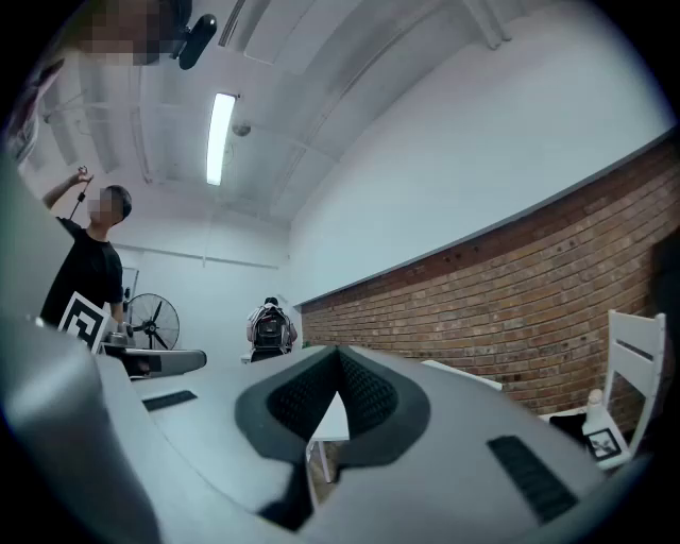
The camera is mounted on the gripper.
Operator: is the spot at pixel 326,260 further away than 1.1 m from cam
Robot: Yes
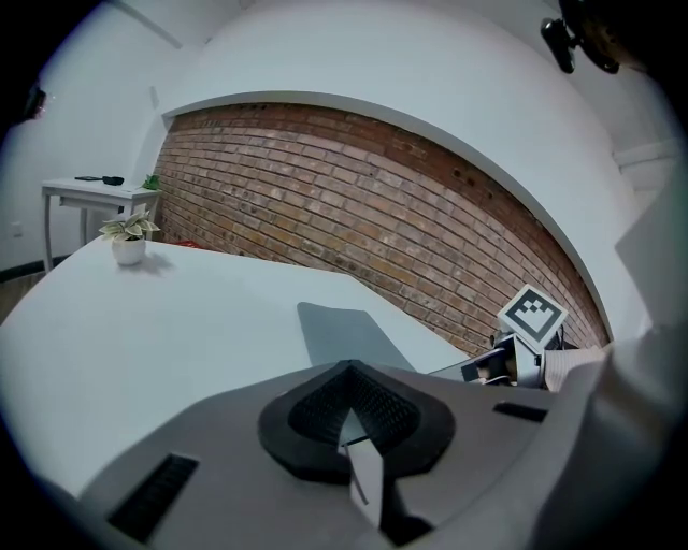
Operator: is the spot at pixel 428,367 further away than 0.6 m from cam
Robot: No
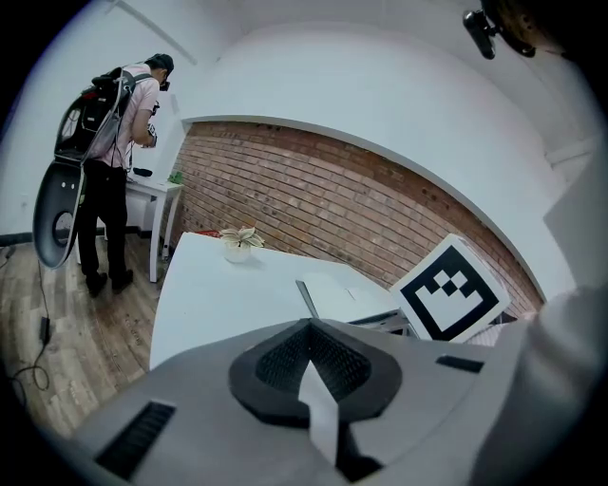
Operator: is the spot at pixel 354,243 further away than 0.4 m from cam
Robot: Yes
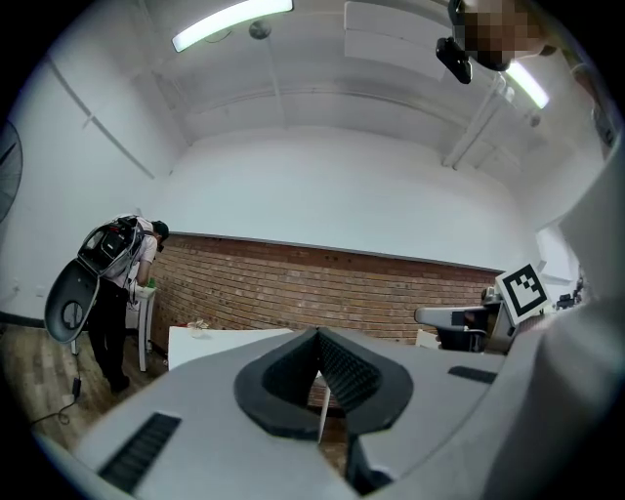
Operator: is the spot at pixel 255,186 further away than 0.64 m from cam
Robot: Yes
